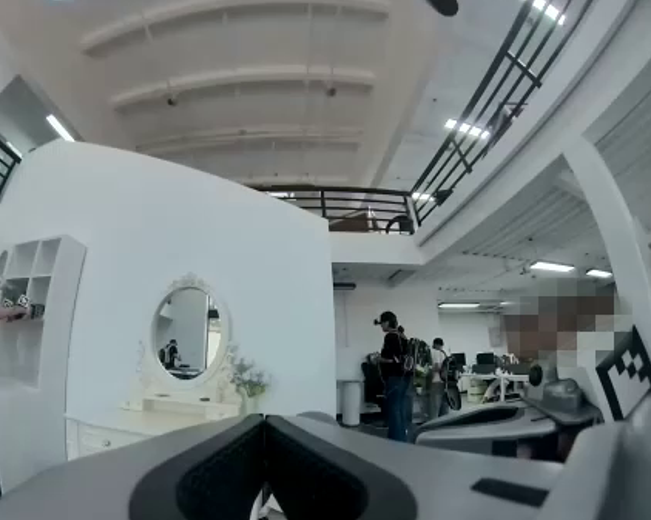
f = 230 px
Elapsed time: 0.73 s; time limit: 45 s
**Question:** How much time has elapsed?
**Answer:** 0.73 s

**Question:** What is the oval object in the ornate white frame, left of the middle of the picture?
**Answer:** A mirror

**Question:** What's the depth of the table at (x=136, y=429) in this frame (m)? Tell me briefly.
**Answer:** Roughly 0.61 m from the viewpoint.

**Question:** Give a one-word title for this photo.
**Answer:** Workspace

**Question:** Point (x=196, y=218) or point (x=239, y=144): which one is nearer the camera? Tell me briefly.
**Answer:** It's point (x=196, y=218).

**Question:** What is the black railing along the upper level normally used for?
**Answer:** It keeps people from falling off the edge.

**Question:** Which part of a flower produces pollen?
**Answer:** The anther

